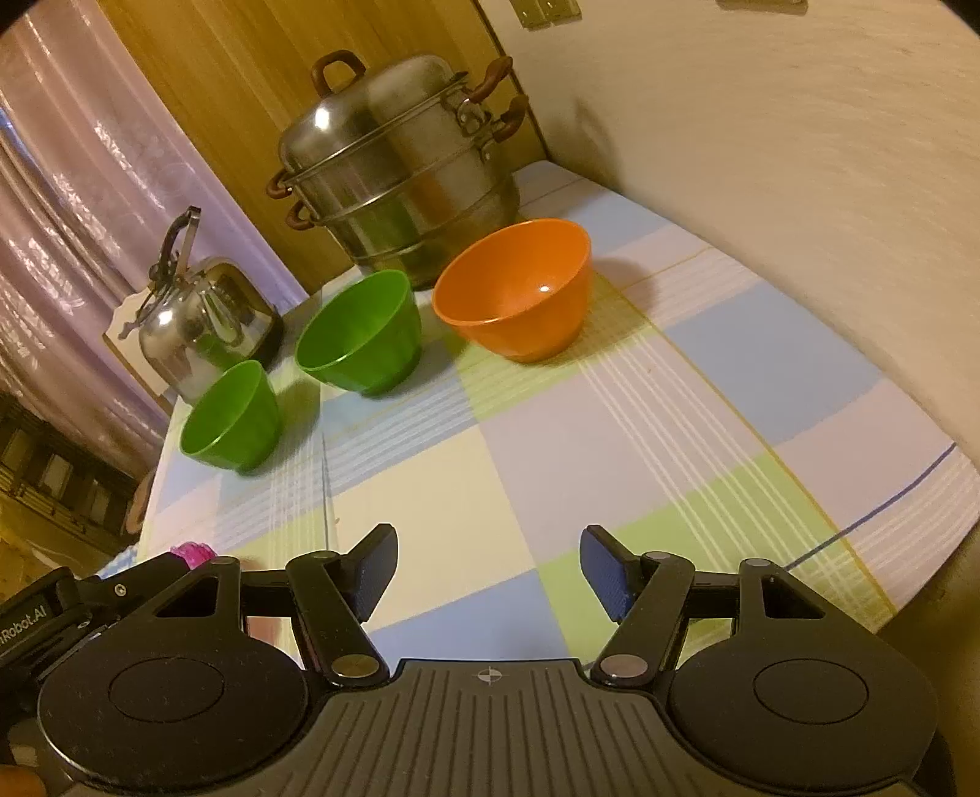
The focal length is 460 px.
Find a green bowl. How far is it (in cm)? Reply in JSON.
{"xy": [342, 336], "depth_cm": 51.6}
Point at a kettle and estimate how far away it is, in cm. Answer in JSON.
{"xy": [202, 322], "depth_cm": 57.0}
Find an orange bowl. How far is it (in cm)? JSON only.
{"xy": [515, 294], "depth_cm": 45.5}
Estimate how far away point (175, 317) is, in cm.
55.3
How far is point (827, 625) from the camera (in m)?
0.056
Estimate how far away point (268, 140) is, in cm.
57.0
